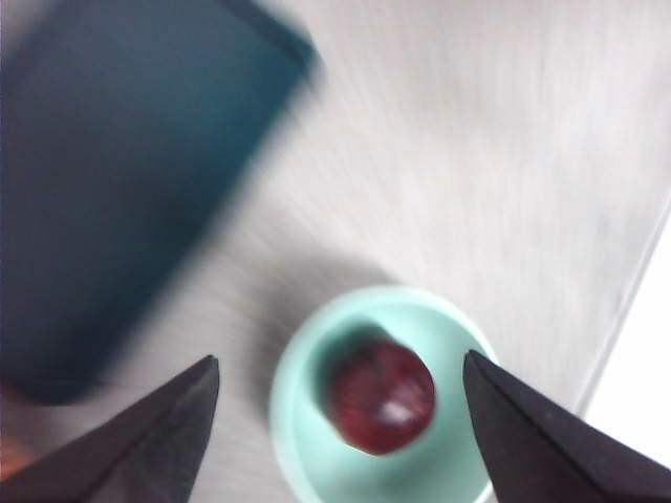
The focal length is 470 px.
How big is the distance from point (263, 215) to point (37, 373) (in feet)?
0.496

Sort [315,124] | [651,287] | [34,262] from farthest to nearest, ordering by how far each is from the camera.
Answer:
1. [651,287]
2. [315,124]
3. [34,262]

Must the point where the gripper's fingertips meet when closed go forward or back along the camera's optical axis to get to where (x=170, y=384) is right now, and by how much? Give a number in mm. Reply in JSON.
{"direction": "back", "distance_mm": 19}

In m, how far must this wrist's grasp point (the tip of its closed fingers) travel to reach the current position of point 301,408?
0.166

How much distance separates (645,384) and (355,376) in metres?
0.219

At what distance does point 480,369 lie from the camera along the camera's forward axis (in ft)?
0.357

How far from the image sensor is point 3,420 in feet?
0.825

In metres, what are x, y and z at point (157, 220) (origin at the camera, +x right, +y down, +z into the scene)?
(-0.110, -0.019, 0.283)

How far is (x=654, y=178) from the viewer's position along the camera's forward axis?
357mm

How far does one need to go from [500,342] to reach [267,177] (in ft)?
0.611

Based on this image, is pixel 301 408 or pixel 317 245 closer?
pixel 301 408

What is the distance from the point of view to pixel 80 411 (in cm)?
26.0

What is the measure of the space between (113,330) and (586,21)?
1.297 ft

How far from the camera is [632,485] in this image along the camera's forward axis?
68mm

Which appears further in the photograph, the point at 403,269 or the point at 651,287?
the point at 651,287

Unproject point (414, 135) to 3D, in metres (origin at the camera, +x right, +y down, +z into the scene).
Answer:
(0.049, -0.080, 0.326)

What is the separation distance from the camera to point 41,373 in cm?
25.9

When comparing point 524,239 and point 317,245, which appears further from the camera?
point 524,239

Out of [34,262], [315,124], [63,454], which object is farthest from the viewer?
[315,124]

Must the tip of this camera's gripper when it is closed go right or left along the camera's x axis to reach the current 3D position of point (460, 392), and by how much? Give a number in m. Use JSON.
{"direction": "right", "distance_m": 0.067}

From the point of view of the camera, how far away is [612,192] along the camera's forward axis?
34.8 centimetres

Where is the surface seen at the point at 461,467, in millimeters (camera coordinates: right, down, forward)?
(66, 120, 267)

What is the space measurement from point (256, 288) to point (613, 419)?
0.253 m

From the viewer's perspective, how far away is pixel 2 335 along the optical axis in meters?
0.258

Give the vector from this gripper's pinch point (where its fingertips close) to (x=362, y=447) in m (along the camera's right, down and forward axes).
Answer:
(0.009, 0.073, 0.128)

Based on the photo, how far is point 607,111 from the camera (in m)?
0.358

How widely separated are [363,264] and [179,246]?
0.113 metres
